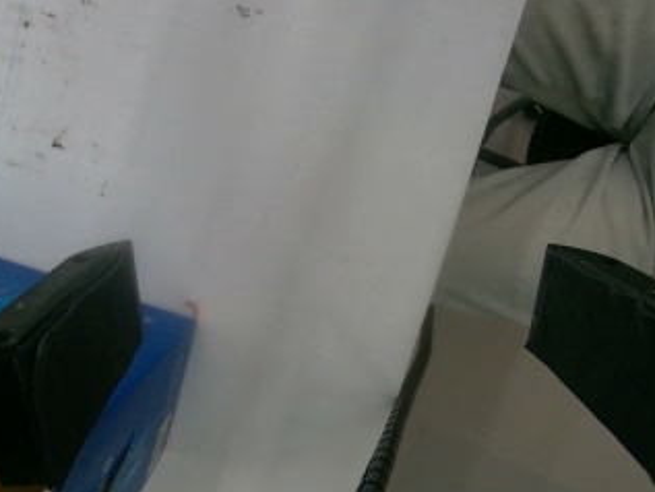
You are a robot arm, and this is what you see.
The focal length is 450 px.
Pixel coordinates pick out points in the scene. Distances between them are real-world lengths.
* **measured distance the spot at (69, 71) to the spot at (498, 410):** 1.034 meters
* **the spot at (145, 176) depth from viewpoint:** 0.279 meters
* **the spot at (498, 410) z distance from camera:** 1.016 meters
* **depth of the spot at (158, 102):** 0.275 meters
